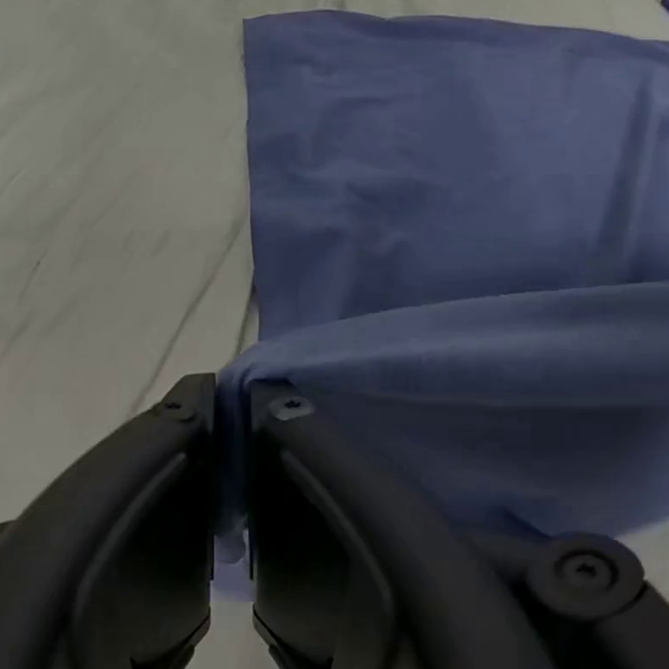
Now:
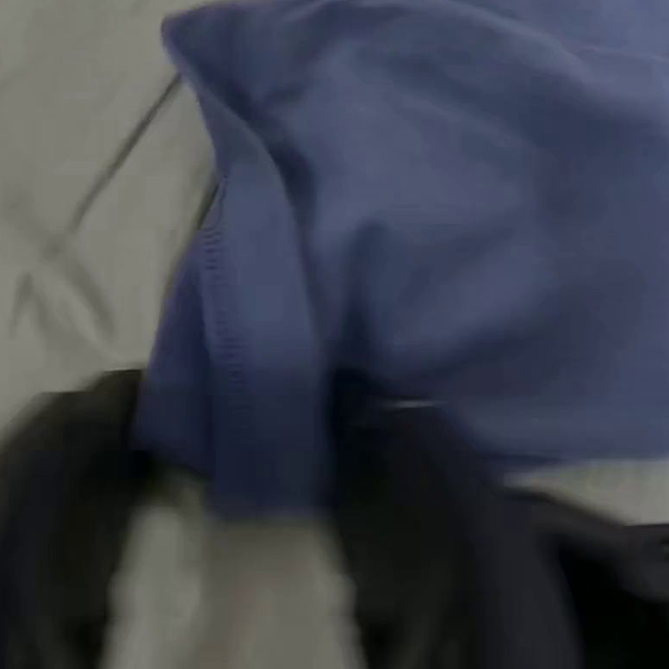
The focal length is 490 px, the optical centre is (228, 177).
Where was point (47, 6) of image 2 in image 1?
[87, 243]
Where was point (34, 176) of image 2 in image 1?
[98, 384]
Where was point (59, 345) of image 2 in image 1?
hidden
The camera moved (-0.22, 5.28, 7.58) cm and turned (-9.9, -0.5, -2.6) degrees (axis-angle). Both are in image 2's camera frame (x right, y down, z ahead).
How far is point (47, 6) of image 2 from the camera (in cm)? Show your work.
Match in image 1: (87, 243)
Lens distortion: too large to triangulate
Estimated depth ≈ 17.1 cm
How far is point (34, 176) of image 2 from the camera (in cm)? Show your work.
Match in image 1: (98, 384)
Lens distortion: too large to triangulate
Estimated depth ≈ 13.5 cm
